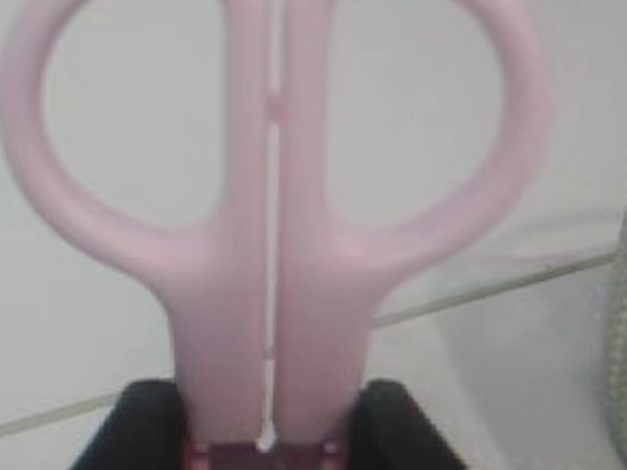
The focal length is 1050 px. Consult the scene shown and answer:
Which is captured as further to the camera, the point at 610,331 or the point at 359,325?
the point at 610,331

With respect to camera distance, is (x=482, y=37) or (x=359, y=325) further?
(x=482, y=37)

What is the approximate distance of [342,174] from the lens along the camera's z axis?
0.419m

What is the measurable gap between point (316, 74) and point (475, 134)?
354mm

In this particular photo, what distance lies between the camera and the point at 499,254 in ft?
1.290

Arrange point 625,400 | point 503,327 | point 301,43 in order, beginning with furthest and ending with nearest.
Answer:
point 503,327, point 625,400, point 301,43

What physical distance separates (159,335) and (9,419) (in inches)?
2.17

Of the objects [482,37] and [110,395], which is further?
[482,37]

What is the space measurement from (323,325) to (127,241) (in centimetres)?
2.3

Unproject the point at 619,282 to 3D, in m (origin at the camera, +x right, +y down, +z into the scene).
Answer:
(0.084, 0.013, 0.301)

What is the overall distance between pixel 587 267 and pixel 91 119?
0.666 ft

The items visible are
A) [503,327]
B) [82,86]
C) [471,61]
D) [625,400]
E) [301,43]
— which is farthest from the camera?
[471,61]

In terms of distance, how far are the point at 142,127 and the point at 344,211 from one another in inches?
3.67

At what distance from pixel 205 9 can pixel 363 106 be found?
10.6 centimetres

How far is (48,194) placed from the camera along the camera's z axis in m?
0.107

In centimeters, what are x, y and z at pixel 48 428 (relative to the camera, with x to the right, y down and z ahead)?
(-7.7, 5.6, 30.8)

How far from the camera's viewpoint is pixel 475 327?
1.190 feet

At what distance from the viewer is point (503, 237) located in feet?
1.316

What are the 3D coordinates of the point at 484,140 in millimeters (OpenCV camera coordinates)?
(72, -40, 449)

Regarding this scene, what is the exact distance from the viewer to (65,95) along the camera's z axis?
1.443ft

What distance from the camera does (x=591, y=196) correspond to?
16.80 inches

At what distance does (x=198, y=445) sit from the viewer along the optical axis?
0.390 ft

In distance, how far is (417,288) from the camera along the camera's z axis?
375 mm
